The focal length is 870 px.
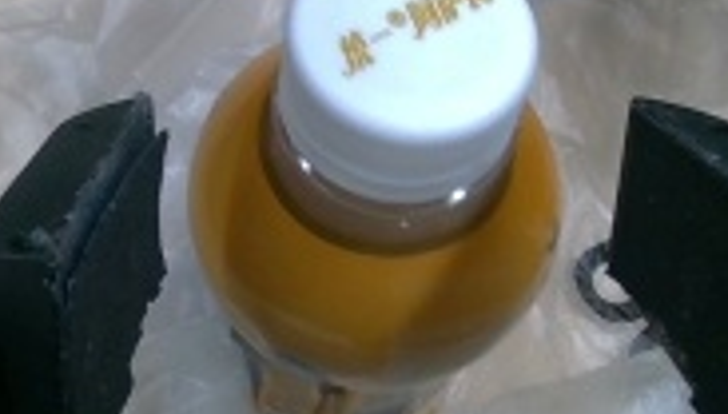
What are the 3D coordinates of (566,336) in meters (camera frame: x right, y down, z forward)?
(0.057, 0.036, 0.255)

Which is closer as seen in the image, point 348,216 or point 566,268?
point 348,216

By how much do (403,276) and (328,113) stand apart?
3.2 cm

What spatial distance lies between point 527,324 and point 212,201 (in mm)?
149

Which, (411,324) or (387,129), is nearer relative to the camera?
(387,129)

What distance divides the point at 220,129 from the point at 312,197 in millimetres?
28

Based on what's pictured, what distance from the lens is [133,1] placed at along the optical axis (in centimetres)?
23.6

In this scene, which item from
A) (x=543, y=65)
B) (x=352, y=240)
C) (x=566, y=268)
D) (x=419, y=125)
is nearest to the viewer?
(x=419, y=125)

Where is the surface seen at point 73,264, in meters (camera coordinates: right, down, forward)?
(-0.024, 0.005, 0.072)

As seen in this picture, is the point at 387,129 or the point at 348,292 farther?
the point at 348,292

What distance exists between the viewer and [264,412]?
193mm

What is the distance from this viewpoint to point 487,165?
0.105 metres

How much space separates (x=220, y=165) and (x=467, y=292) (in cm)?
4.0

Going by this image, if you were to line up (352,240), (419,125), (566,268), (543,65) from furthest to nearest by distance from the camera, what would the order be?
(543,65) > (566,268) > (352,240) > (419,125)

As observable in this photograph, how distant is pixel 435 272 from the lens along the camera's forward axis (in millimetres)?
119

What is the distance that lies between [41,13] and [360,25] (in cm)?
19.8

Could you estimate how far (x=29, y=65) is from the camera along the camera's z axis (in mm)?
261

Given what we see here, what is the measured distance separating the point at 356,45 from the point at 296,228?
0.032 m

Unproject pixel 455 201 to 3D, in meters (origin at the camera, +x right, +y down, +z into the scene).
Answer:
(0.011, -0.001, 0.109)

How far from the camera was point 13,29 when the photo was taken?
261 mm

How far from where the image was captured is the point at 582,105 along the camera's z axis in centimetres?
28.7

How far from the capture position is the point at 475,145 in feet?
0.320

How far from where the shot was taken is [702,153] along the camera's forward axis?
0.287ft
